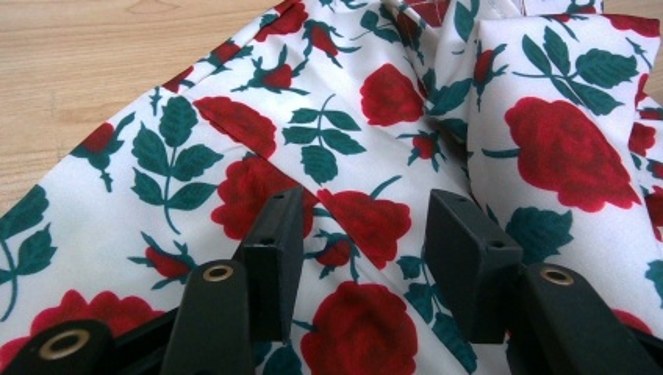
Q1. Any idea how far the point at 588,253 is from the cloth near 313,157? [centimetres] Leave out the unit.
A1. 9

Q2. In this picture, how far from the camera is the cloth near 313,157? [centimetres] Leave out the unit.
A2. 13

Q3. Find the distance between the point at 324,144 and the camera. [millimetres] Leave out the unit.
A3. 131

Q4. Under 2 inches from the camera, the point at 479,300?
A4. Nope.

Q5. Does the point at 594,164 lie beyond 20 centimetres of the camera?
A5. Nope.

